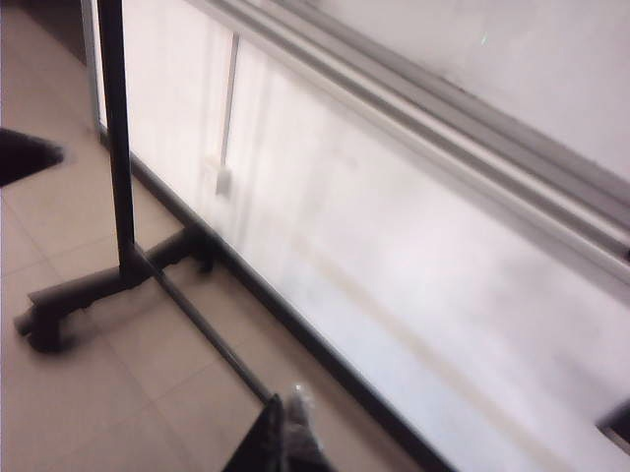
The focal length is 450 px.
I need the actual distance from the surface at [348, 421] to the board at [511, 60], not the on-screen one. Answer in millimeters. Say it as you would aloud.
=> One thousand one hundred ten millimetres
I need the actual distance from the surface at [74, 366] to the wall socket at [223, 180], not the on-screen one. Answer in millimeters. Say it as you would aloud.
=> Six hundred forty-eight millimetres
I need the actual distance from the surface at [191, 445] to the surface at [220, 104], not the on-screen one. Answer in millimeters. Say it as you would aloud.
=> Eight hundred ninety millimetres
I need the actual distance from the surface at [87, 380] to the surface at [297, 88], not the on-screen one. Answer in millimeters. Say it as you would aloud.
=> Nine hundred twelve millimetres
Under 2000 millimetres from the camera, the surface at [220, 104]? (Y/N)
=> Y
